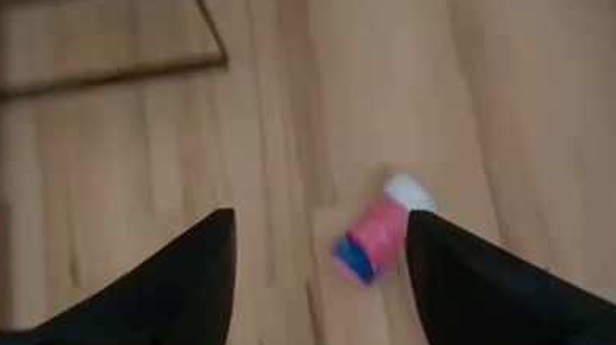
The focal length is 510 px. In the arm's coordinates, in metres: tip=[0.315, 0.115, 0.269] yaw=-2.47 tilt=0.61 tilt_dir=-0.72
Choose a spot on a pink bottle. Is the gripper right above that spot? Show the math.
Pink bottle: pixel (368, 246)
Going straight down, the gripper lands at: (347, 266)
Error right in the picture ~ 0.014 m
Error up in the picture ~ 0.013 m
Picture right, in the arm's axes = (cos(yaw), sin(yaw)) = (cos(-2.47), sin(-2.47)) = (-0.783, -0.622)
Picture up, in the arm's axes = (-sin(yaw), cos(yaw)) = (0.622, -0.783)
Move = error right * picture right + error up * picture up = 0.014 * (-0.783, -0.622) + 0.013 * (0.622, -0.783) = (-0.003, -0.019) m
Goal = tip + move = (0.315, 0.115) + (-0.003, -0.019) = (0.312, 0.096) m
Length of the move = sqrt((-0.003)**2 + (-0.019)**2) = 0.019 m
Lined up (within 0.02 m)? 0.019 < 0.02, so yes
